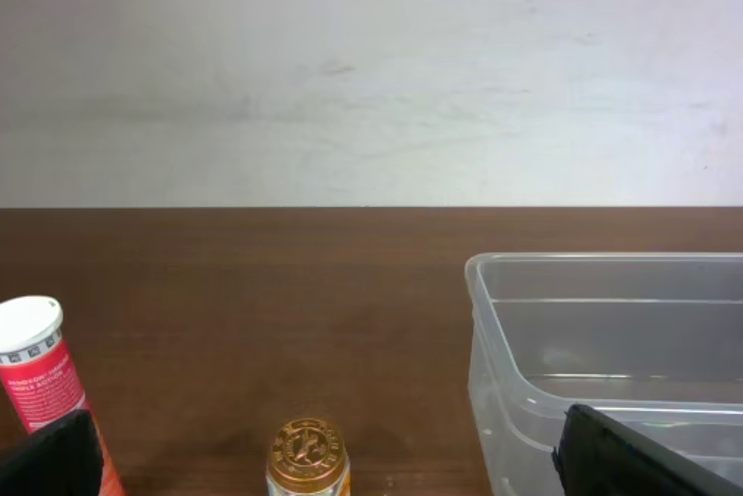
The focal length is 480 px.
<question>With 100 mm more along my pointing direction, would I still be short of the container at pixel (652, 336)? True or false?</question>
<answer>True</answer>
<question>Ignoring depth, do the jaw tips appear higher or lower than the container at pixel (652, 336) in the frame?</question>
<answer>In the frame, the jaw tips appear lower than the container at pixel (652, 336).</answer>
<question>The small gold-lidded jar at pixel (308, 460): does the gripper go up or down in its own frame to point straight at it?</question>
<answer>For pointing at the small gold-lidded jar at pixel (308, 460), the required vertical shift in the gripper's frame is down.</answer>
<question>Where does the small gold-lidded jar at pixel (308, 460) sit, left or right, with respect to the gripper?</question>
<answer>It's left for the small gold-lidded jar at pixel (308, 460).</answer>
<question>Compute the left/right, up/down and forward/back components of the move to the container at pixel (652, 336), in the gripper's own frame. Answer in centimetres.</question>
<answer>The hand-frame displacement from the fingertips to the container at pixel (652, 336) is 21.2 cm right, 10.9 cm down and 19.1 cm forward.</answer>
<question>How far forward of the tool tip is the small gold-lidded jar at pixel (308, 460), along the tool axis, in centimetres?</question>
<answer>10.0 cm forward.</answer>
